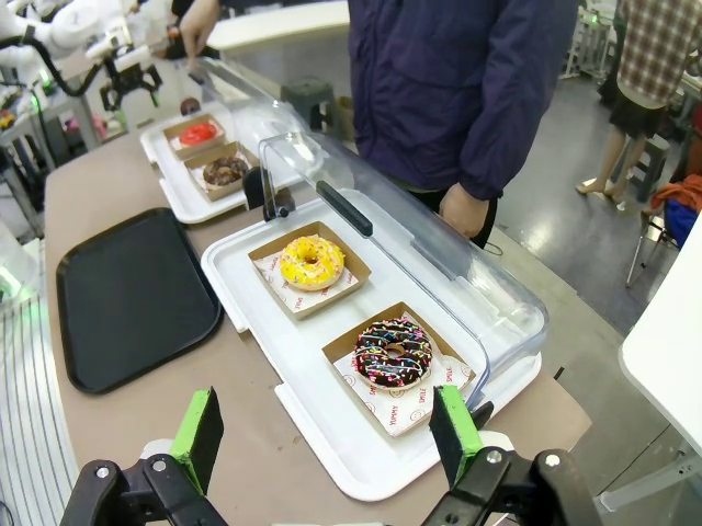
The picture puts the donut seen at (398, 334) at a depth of forty-seven centimetres.
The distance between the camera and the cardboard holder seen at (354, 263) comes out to fifty-seven centimetres.
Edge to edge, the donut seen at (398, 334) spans nine centimetres.
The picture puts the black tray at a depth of fifty-six centimetres.
